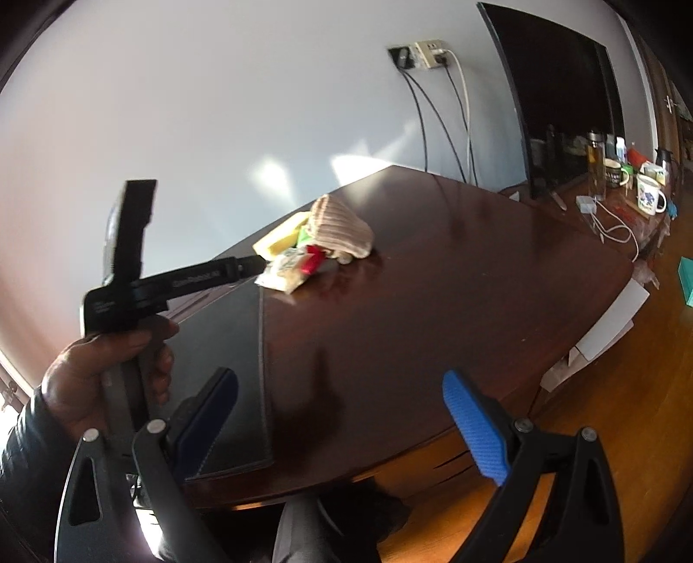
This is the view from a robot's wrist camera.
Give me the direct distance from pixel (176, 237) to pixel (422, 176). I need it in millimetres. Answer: 595 millimeters
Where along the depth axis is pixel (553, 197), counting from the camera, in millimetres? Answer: 538 millimeters
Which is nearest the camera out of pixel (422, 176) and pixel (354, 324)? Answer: pixel (354, 324)
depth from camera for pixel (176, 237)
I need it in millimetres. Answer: 574 millimeters
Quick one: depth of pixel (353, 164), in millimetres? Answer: 593 millimeters
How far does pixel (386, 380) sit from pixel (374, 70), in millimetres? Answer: 671 millimeters
